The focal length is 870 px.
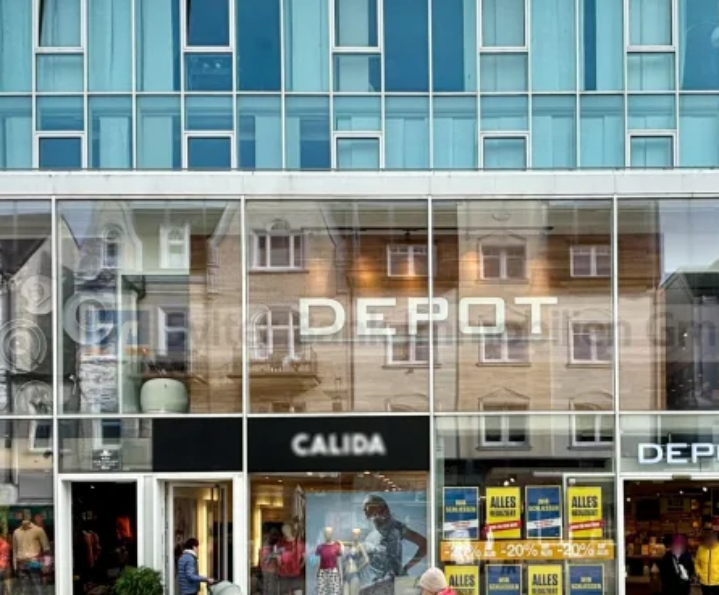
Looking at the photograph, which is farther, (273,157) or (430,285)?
(273,157)

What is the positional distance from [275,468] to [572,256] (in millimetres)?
5569

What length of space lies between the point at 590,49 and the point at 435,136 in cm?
411

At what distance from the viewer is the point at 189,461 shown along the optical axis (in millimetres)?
13138

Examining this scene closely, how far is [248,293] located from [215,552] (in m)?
4.01

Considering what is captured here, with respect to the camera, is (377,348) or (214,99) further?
(214,99)

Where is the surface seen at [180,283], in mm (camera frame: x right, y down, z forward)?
(-2741, -201, 13697)

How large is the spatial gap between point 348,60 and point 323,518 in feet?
37.7

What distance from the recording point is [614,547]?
12.7 metres

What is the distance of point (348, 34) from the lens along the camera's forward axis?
20447mm

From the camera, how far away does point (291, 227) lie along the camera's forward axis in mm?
13608

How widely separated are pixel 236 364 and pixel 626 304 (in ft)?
19.8

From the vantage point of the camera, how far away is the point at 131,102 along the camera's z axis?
69.5 ft

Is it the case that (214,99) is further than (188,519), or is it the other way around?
(214,99)

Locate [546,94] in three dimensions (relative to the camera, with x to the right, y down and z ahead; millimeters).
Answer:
(4417, -4764, 20404)

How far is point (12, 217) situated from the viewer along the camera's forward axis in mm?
13764

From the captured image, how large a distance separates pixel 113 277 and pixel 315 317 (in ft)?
10.3

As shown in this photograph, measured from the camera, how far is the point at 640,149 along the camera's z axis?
20523 millimetres

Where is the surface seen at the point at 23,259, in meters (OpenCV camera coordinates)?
(-5.08, -0.56, 13.74)

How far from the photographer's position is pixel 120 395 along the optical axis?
13.4 meters

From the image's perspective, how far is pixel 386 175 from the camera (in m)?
13.5
